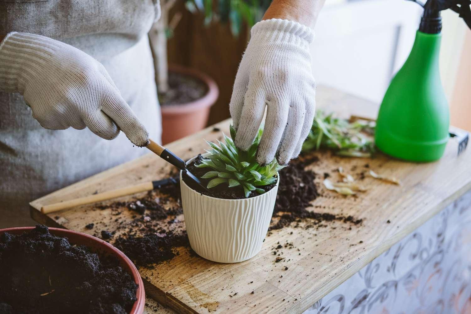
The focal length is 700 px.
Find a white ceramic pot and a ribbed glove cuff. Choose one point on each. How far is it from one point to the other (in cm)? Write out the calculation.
White ceramic pot: pixel (227, 223), depth ≈ 89.5 cm
Ribbed glove cuff: pixel (283, 32), depth ≈ 94.6 cm
Difference in the image plane ≈ 26.6 cm
Depth difference = 94.6 - 89.5 = 5.1 cm
Straight-line distance = √(difference in the image plane² + depth difference²) = √(26.6² + 5.1²) = 27.1 cm
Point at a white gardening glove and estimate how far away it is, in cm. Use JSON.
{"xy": [274, 89], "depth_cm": 88.7}
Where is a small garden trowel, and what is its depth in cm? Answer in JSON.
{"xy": [174, 161], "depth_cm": 89.5}
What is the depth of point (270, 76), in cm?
89.3
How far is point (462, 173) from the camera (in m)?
1.152
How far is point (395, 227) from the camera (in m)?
1.005
